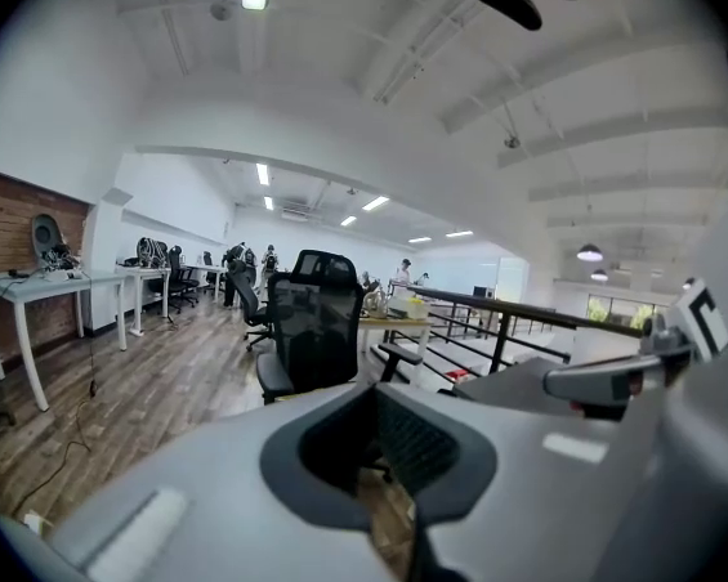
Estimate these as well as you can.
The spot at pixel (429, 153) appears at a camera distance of 237 centimeters.
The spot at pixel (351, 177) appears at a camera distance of 202 centimeters.
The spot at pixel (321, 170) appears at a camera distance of 190 centimeters.
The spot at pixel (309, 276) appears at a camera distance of 93 centimeters.
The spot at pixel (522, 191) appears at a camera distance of 346 centimeters.
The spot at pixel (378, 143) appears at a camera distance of 207 centimeters.
